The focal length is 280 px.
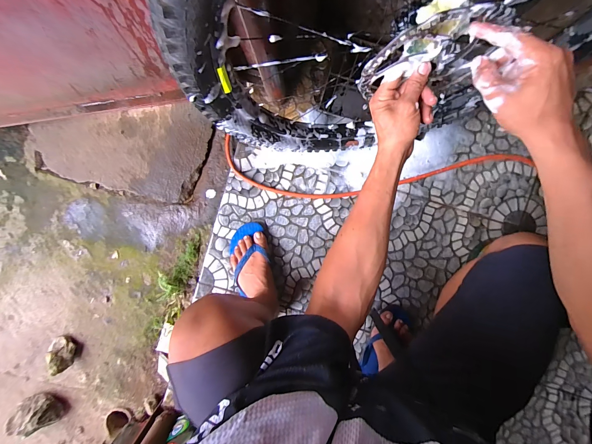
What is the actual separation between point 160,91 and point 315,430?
2.478ft

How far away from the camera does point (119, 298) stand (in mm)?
798

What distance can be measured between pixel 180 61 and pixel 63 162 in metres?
0.652

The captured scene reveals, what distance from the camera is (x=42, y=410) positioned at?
2.501 ft

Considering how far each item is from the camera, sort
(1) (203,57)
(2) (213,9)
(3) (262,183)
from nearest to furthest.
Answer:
(2) (213,9) → (1) (203,57) → (3) (262,183)

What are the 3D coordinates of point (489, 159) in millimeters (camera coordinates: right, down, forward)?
(518, -169, 742)

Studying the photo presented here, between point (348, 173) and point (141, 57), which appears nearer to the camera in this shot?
point (141, 57)

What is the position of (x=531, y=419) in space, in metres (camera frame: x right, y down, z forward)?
(0.660, 0.554, 0.774)

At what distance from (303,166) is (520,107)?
1.636 feet

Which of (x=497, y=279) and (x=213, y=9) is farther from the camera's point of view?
(x=497, y=279)

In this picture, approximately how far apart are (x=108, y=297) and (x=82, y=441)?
0.448 meters

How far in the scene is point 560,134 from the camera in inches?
11.56

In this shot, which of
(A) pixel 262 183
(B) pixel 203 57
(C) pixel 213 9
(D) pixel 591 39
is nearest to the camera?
(C) pixel 213 9

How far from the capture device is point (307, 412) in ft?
0.830

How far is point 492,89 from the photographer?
0.319 m

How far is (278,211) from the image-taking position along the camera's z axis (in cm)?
75.2

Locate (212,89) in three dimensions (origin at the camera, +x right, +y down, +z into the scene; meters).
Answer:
(-0.118, -0.186, 0.388)

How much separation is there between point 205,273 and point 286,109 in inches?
19.33

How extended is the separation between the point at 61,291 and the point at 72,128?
461mm

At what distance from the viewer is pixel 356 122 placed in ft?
2.166

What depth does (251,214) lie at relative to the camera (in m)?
0.749

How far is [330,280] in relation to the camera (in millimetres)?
378
